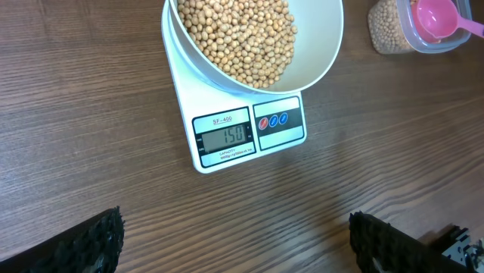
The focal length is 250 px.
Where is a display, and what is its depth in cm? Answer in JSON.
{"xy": [221, 139], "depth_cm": 27.0}
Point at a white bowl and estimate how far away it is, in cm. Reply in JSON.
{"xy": [318, 14], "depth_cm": 25.6}
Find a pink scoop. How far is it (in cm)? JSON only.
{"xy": [441, 20], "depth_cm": 38.6}
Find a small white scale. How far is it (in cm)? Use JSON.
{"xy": [243, 125], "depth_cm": 27.9}
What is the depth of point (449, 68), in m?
0.490
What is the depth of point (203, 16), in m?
0.225
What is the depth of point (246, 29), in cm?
24.4
